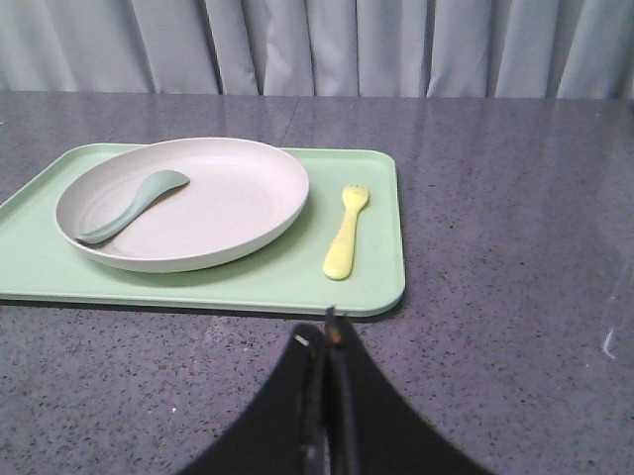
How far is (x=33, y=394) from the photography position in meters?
0.305

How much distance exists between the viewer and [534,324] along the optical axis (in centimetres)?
34.3

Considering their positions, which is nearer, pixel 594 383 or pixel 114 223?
pixel 594 383

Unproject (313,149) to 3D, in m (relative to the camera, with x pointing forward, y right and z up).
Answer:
(0.564, 0.000, 0.088)

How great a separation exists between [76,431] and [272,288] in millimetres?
157

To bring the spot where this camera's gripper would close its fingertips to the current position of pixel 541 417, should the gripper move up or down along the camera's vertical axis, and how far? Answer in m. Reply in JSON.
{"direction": "down", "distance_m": 0.078}

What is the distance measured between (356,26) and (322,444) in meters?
0.710

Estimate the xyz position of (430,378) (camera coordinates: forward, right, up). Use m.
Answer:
(0.306, 0.073, -0.095)

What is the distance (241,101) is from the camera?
75.6 cm

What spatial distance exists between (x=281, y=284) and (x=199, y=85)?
20.12 inches

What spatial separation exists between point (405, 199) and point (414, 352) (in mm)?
203

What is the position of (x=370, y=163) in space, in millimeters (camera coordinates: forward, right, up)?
(554, 65, 71)

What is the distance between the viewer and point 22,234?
45.1cm

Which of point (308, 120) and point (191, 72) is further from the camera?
point (191, 72)

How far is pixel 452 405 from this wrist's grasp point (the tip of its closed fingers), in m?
0.204

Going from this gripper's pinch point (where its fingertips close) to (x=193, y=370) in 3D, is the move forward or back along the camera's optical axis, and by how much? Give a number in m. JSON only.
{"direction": "forward", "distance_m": 0.199}

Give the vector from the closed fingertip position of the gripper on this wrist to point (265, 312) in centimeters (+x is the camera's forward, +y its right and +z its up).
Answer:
(24.3, -3.8, -3.2)

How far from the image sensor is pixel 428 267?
1.308 ft

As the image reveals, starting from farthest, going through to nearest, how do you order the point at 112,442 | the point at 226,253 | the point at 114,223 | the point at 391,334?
1. the point at 114,223
2. the point at 226,253
3. the point at 391,334
4. the point at 112,442

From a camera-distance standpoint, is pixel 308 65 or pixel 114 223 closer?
pixel 114 223

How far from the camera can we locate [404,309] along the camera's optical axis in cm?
35.8

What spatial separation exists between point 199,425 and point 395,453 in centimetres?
24.7

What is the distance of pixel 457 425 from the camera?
10.98 inches

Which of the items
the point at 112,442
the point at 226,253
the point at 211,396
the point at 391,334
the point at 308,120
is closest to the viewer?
the point at 112,442

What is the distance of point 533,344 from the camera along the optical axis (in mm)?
327

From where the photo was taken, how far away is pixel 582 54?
2.273 feet

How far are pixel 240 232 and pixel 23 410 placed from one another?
21.0 centimetres
